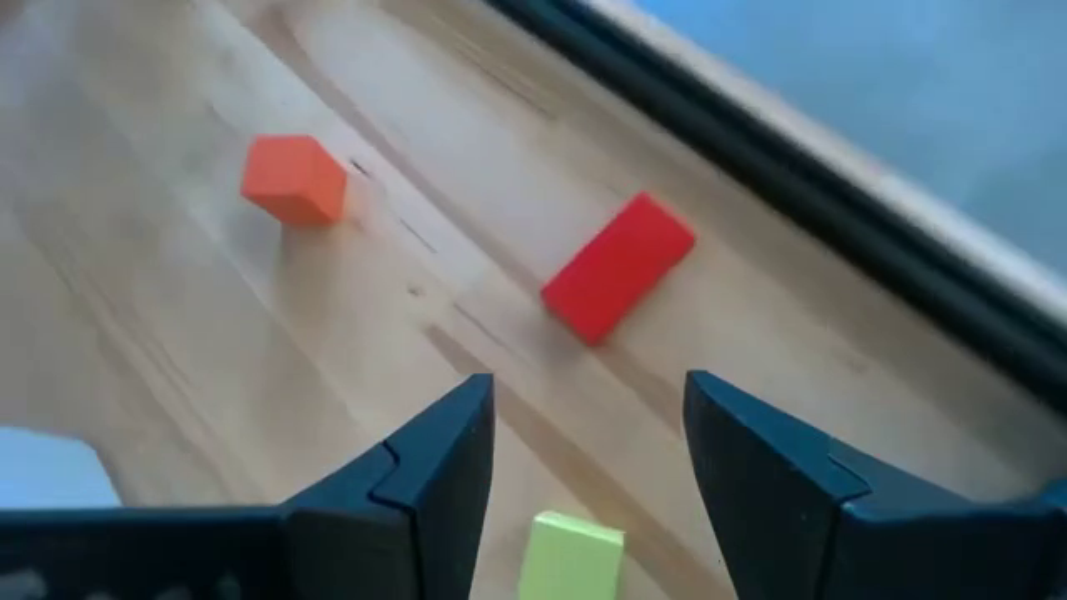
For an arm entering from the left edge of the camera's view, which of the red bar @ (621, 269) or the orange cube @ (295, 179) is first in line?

The orange cube

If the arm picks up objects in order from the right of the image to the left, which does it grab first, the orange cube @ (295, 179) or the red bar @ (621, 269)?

The red bar

